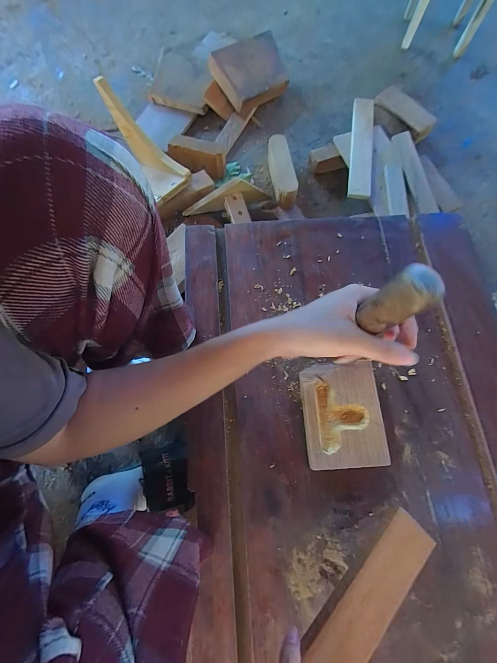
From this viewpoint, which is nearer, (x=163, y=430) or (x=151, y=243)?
(x=151, y=243)

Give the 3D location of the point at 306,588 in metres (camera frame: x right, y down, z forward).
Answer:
(0.073, 0.322, 0.342)

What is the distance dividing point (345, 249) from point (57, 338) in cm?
45.1

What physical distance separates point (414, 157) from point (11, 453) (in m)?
0.943

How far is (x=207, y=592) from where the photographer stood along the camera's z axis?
0.338m

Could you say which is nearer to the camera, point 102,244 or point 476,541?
point 102,244

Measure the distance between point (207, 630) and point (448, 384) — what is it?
468mm

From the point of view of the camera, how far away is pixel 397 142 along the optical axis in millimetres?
717

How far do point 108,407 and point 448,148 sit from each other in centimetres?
107.8

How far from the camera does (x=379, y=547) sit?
304 millimetres

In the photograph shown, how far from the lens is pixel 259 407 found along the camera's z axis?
16.00 inches

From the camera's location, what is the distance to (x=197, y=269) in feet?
1.557

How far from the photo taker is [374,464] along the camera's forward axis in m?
0.366

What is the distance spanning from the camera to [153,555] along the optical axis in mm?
295

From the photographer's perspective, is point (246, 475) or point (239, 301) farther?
point (239, 301)

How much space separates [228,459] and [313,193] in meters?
0.706

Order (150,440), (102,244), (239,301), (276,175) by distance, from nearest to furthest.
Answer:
(102,244)
(239,301)
(150,440)
(276,175)

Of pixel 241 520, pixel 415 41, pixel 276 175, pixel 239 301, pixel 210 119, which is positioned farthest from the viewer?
pixel 415 41

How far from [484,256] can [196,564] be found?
889 mm

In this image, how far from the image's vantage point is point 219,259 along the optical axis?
0.490 meters

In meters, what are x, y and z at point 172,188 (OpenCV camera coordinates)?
(-0.183, -0.345, 0.659)

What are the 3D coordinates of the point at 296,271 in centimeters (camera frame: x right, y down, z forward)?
(8.3, -10.5, 47.4)

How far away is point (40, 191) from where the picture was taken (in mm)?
164
